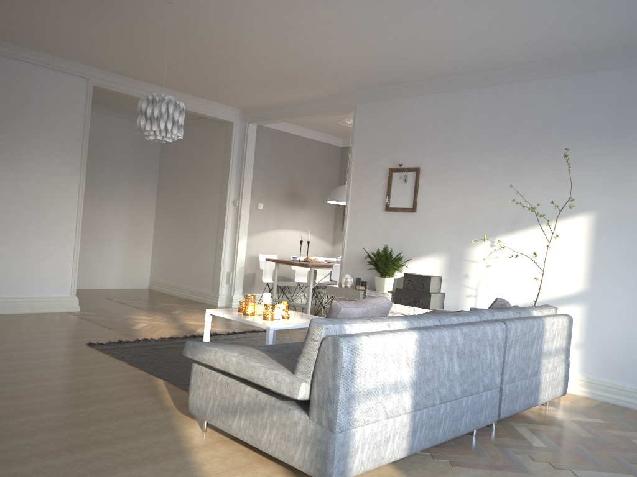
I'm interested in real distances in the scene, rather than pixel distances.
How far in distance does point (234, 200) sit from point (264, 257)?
3.00ft

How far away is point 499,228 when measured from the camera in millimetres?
5076

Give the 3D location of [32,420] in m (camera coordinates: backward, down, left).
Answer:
(-2.90, 0.91, 1.50)

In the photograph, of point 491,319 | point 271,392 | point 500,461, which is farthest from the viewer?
point 491,319

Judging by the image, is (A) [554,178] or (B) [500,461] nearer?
(B) [500,461]

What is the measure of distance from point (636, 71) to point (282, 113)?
4158 mm

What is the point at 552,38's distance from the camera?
4.25 m

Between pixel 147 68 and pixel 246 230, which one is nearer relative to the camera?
pixel 147 68

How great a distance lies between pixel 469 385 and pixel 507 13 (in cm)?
261

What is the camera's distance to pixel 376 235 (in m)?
6.07

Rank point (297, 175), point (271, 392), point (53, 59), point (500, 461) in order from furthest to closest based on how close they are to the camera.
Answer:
point (297, 175) → point (53, 59) → point (500, 461) → point (271, 392)

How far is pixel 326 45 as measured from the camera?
4840mm

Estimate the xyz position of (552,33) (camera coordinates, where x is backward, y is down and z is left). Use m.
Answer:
(-4.17, -1.61, -1.77)

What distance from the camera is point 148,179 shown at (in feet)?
29.6

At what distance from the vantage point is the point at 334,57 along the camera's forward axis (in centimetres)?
515

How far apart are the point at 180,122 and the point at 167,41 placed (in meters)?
1.39

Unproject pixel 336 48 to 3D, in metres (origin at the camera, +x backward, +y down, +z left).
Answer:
(-4.91, -1.77, -0.16)

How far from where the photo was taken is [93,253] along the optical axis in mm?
8485

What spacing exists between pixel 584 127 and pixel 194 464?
4.00 m

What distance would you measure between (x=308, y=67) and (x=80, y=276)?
505cm

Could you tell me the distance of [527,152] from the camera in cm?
493

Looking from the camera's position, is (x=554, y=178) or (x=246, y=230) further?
(x=246, y=230)

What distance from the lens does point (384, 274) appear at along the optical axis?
18.7 ft
